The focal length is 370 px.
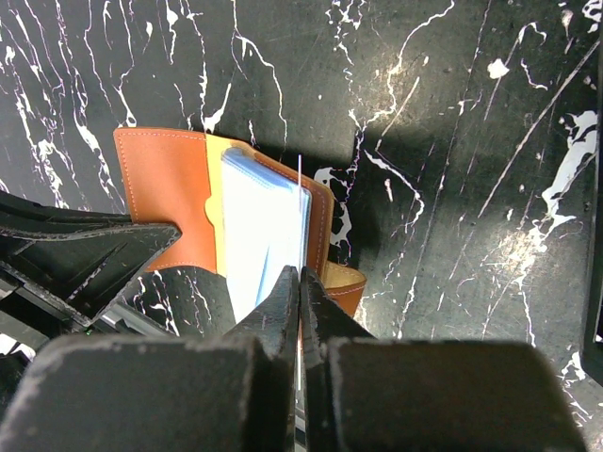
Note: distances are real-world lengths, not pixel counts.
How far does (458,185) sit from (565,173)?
3.8cm

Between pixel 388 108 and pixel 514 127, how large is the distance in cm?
5.0

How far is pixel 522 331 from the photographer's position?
168 millimetres

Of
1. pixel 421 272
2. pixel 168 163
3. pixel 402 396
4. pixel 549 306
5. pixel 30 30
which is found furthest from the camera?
pixel 30 30

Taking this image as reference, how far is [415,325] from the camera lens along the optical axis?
19.9cm

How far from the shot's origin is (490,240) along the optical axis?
0.159 metres

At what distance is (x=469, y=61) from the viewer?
0.448 ft

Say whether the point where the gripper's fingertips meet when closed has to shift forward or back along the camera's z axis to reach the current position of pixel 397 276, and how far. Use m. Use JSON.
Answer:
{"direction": "forward", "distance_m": 0.043}

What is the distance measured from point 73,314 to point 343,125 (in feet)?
0.633

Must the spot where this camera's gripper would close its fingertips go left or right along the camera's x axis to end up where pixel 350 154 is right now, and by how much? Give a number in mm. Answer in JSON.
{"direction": "right", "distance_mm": 23}

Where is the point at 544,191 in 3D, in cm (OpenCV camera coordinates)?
(9.2, -1.5, 14.1)

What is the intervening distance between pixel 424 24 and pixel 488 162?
0.059 metres

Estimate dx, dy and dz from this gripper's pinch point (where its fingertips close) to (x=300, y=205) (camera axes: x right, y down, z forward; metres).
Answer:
(0.000, -0.029, 0.002)

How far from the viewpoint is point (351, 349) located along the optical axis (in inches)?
1.35

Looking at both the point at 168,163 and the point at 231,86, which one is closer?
the point at 231,86

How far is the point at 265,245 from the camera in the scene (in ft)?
0.606

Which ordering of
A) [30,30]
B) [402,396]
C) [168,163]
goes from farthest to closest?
[30,30] → [168,163] → [402,396]

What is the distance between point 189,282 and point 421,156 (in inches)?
8.42

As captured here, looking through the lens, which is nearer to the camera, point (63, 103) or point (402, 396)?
point (402, 396)

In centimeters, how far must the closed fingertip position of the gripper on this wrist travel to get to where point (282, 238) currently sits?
2.6

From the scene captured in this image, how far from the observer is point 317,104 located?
0.578 ft

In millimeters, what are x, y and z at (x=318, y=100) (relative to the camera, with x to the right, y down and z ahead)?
(6, -62, 175)

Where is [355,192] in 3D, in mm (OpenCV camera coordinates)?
(25, -19, 185)

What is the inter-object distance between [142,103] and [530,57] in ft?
0.719

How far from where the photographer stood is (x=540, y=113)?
132 mm

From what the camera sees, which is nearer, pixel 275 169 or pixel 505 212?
pixel 505 212

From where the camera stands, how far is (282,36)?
172 millimetres
